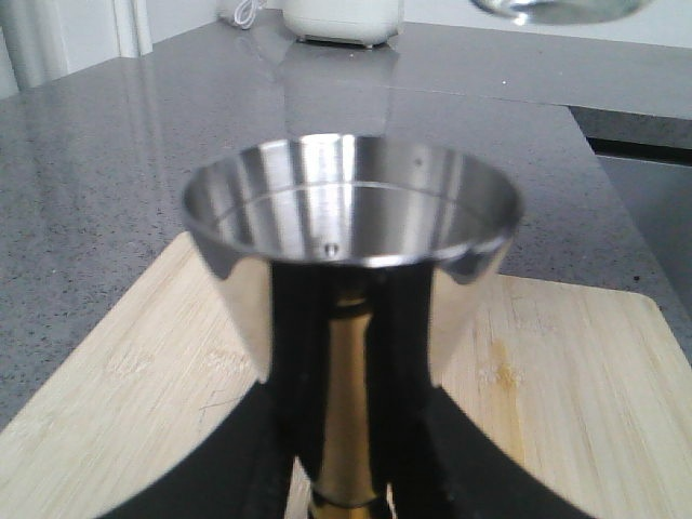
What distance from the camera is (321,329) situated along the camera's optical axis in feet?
0.207

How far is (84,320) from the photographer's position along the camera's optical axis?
0.281m

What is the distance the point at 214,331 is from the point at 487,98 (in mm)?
575

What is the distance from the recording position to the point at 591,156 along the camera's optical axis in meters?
0.549

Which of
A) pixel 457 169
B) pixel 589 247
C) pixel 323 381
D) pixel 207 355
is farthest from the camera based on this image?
pixel 589 247

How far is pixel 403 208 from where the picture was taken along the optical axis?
0.102 m

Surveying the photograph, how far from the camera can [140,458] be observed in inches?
7.60

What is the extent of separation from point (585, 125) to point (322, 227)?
0.706 meters

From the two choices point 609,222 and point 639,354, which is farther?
point 609,222

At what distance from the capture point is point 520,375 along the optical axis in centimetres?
24.2

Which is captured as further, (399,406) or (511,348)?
(511,348)

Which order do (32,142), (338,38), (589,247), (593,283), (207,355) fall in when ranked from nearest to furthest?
(207,355) → (593,283) → (589,247) → (32,142) → (338,38)

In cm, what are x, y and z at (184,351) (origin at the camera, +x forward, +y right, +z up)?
(24.2, -7.3, -5.1)

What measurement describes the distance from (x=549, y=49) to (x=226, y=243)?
115.0cm

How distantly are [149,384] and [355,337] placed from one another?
0.613 feet

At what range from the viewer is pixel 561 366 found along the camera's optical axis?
24.9cm

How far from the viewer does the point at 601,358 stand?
0.835 ft

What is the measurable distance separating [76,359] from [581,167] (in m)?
0.465

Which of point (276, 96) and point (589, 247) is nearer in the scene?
point (589, 247)

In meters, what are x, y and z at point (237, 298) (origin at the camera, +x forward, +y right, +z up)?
(0.067, -0.014, -0.008)

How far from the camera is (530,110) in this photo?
0.678 metres

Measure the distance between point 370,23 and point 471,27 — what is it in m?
0.432

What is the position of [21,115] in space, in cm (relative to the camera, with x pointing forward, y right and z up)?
(54.4, -32.9, 12.4)
